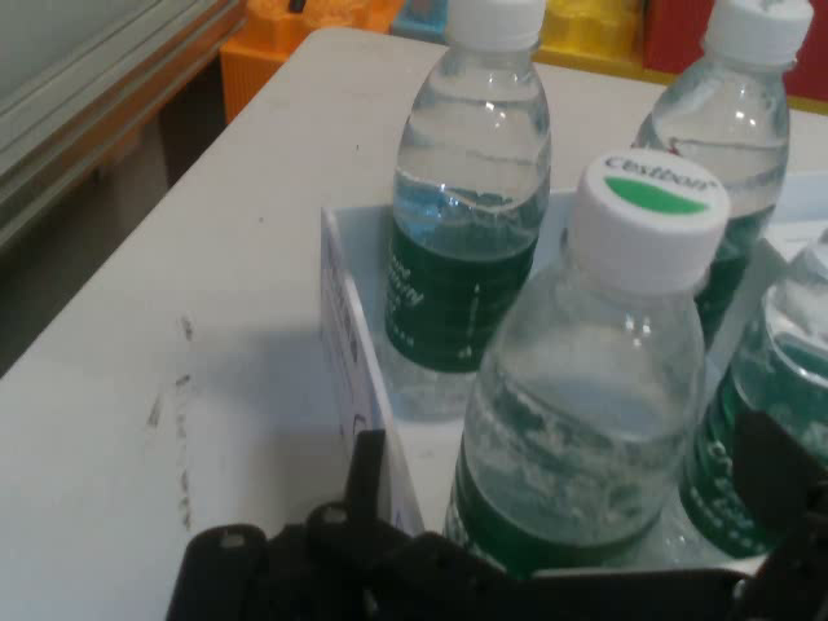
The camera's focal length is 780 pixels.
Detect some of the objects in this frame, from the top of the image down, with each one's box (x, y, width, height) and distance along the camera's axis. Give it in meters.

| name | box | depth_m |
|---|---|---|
| plastic water bottle | [635, 0, 179, 347] | 0.279 |
| plastic water bottle | [382, 0, 169, 418] | 0.279 |
| orange plastic block | [220, 0, 184, 123] | 0.864 |
| red plastic block | [644, 0, 184, 101] | 0.901 |
| yellow plastic block | [534, 0, 294, 115] | 0.944 |
| plastic water bottle | [445, 150, 285, 427] | 0.182 |
| white cardboard box | [321, 173, 507, 361] | 0.352 |
| plastic water bottle | [637, 233, 191, 332] | 0.236 |

